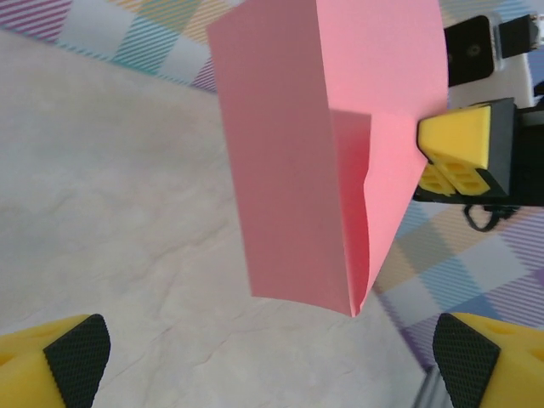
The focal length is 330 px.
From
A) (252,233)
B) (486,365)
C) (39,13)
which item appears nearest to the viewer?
(486,365)

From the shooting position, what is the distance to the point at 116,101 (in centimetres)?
48.9

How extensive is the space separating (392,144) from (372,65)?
0.128ft

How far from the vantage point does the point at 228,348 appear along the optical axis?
1.231 ft

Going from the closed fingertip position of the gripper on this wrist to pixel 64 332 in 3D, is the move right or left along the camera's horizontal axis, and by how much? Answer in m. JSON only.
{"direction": "left", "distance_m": 0.048}

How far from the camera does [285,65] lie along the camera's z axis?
0.150m

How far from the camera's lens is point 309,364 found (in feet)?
1.472

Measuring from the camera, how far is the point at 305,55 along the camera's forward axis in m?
0.146

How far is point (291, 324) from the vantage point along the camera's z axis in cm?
47.0

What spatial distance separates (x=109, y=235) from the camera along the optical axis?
35.6 centimetres

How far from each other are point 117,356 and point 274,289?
0.647ft

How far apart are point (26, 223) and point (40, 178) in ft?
0.191

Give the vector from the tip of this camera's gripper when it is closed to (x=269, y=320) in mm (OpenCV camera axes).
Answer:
(3, 118, 352)

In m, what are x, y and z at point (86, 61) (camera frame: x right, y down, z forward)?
(-0.272, -0.216, 0.497)

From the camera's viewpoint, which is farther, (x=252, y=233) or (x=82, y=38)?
(x=82, y=38)

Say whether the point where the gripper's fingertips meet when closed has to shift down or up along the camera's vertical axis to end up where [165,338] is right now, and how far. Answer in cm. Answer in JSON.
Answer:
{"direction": "down", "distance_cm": 9.8}

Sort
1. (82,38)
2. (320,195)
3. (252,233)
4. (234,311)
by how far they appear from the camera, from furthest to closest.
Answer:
(82,38), (234,311), (252,233), (320,195)

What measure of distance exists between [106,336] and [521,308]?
0.762 metres

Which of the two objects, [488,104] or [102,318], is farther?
[488,104]

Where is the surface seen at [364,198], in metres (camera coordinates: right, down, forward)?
(0.042, -0.003, 0.145)

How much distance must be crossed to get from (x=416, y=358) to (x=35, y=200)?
2.528 ft

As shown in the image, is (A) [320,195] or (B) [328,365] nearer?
(A) [320,195]

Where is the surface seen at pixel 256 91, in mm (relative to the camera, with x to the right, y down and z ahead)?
(-5, -54, 159)

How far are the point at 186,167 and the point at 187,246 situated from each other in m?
0.144

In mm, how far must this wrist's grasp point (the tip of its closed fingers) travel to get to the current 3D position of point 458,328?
48

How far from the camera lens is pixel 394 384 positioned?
55.6 cm

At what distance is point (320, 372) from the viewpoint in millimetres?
454
